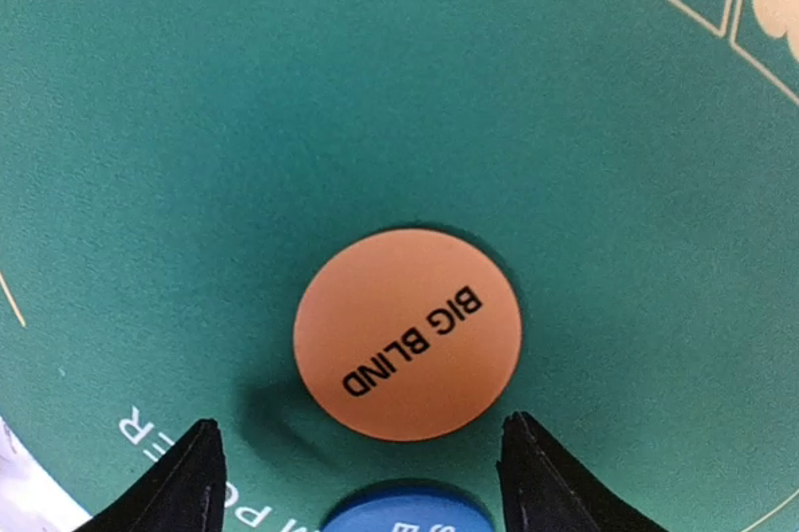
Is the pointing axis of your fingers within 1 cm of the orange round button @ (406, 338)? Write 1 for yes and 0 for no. 0
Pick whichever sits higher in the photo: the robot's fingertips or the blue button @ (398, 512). the robot's fingertips
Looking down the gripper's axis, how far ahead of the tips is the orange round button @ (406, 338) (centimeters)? approximately 1.3 cm
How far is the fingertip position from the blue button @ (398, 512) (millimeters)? approximately 26 mm
